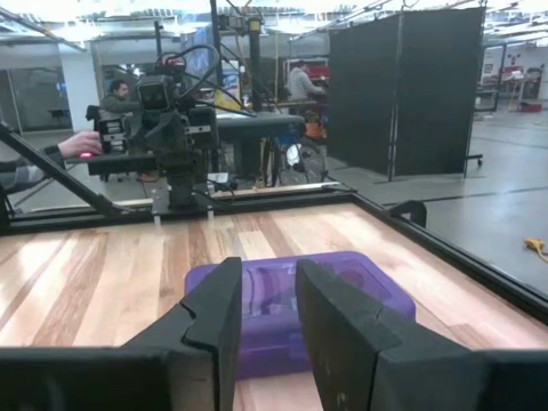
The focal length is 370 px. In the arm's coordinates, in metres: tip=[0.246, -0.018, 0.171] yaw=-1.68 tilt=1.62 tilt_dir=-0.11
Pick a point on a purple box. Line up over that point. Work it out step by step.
Purple box: at (272, 340)
Going straight down, the gripper lands: below the picture
Offset right in the picture ~ 0.019 m
Offset up in the picture ~ 0.181 m
Picture right, in the arm's axes = (cos(yaw), sin(yaw)) = (cos(-1.68), sin(-1.68)) = (-0.109, -0.994)
Picture up, in the arm's axes = (-sin(yaw), cos(yaw)) = (0.994, -0.109)
Move = offset right * picture right + offset up * picture up = 0.019 * (-0.109, -0.994) + 0.181 * (0.994, -0.109) = (0.178, -0.039) m
Target = tip + move = (0.246, -0.018) + (0.178, -0.039) = (0.424, -0.057) m
Distance to move = sqrt(0.178**2 + (-0.039)**2) = 0.182 m
Lined up already (within 0.02 m)? 0.182 >= 0.02, so no
